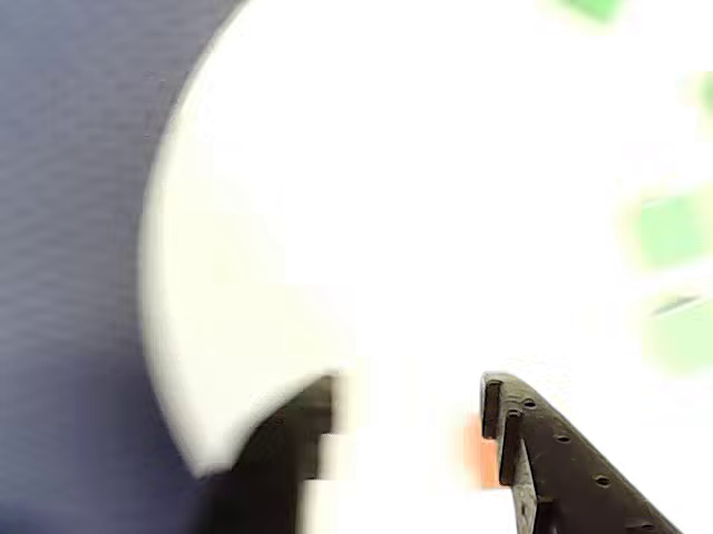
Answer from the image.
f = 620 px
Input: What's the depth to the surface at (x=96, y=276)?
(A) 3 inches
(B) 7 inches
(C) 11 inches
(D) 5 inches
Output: B
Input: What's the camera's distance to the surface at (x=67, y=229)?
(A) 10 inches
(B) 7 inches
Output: B
